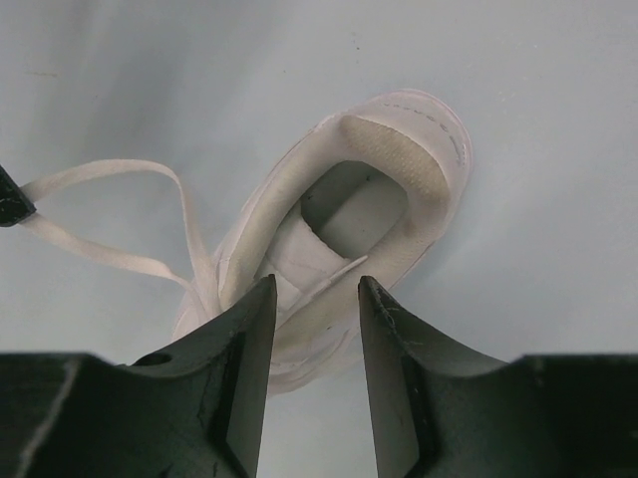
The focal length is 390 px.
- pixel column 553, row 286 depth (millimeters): 227
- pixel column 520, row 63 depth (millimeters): 200
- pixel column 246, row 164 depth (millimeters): 266
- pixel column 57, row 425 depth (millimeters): 33
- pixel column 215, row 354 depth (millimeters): 78
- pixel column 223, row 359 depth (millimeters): 75
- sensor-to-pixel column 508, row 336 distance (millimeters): 244
